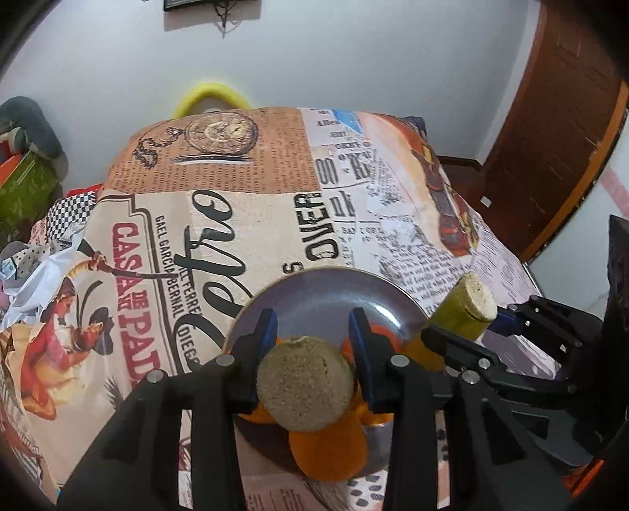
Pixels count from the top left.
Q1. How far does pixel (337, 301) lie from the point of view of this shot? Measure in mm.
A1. It's roughly 225 millimetres from the lens.

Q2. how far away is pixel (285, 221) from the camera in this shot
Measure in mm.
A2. About 309 millimetres.

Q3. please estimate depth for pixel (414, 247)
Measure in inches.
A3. Depth: 11.9 inches.

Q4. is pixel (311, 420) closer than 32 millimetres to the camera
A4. Nope.

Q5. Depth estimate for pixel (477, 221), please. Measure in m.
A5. Estimated at 0.364 metres.

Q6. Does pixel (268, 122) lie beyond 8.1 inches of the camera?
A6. Yep.

